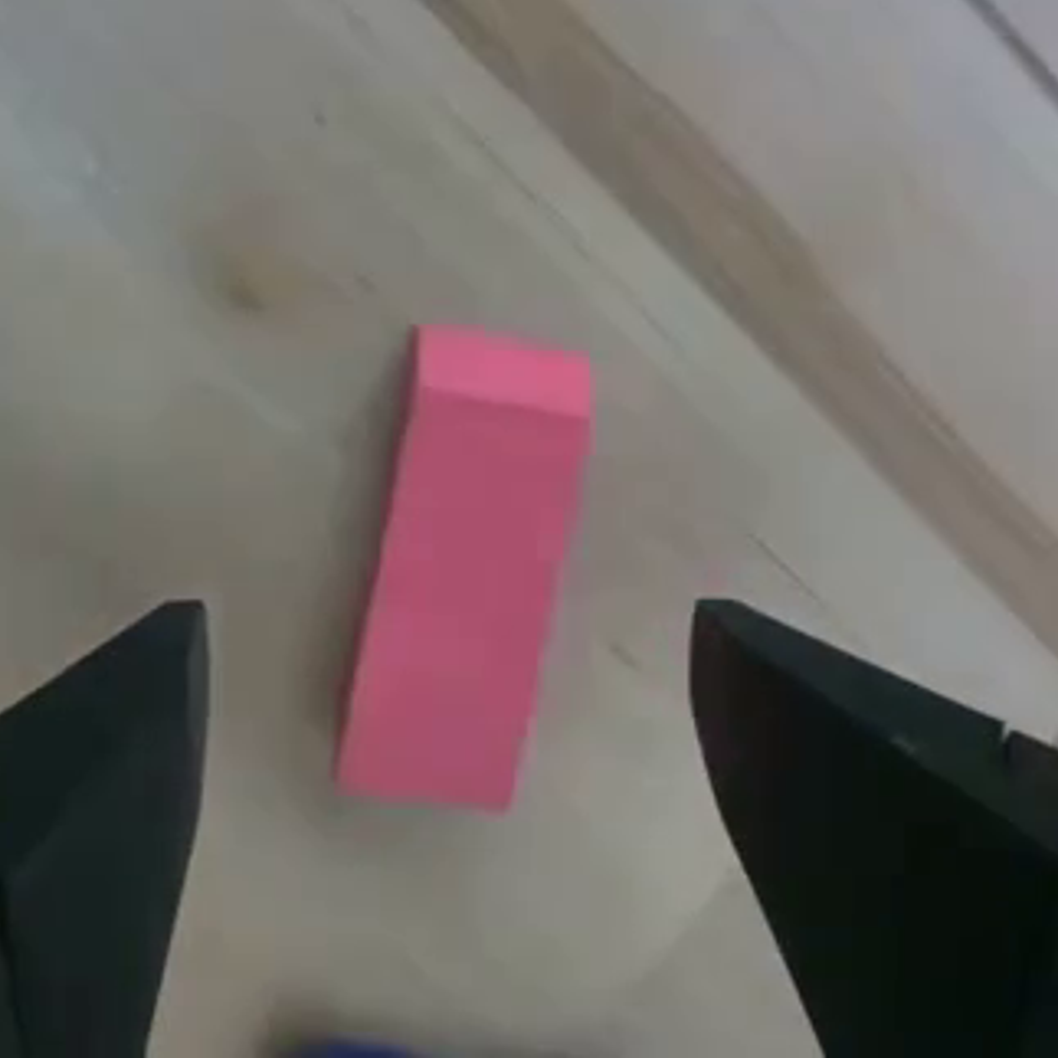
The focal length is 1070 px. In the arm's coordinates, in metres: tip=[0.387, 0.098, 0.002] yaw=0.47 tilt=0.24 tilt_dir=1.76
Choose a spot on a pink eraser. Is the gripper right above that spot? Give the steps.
Pink eraser: at (499, 391)
Where the gripper would land: (475, 629)
Gap right in the image ≈ 0.002 m
Gap up in the image ≈ 0.026 m
Image right, in the arm's axes = (cos(yaw), sin(yaw)) = (cos(0.47), sin(0.47)) = (0.892, 0.453)
Image up, in the arm's axes = (-sin(yaw), cos(yaw)) = (-0.453, 0.892)
Move = gap right × image right + gap up × image up = 0.002 × (0.892, 0.453) + 0.026 × (-0.453, 0.892) = (-0.010, 0.024) m
Goal = tip + move = (0.387, 0.098) + (-0.010, 0.024) = (0.377, 0.122) m
Length of the move = √((-0.010)² + 0.024²) = 0.026 m
Lined up (within 0.02 m)? 0.026 ≥ 0.02, so no
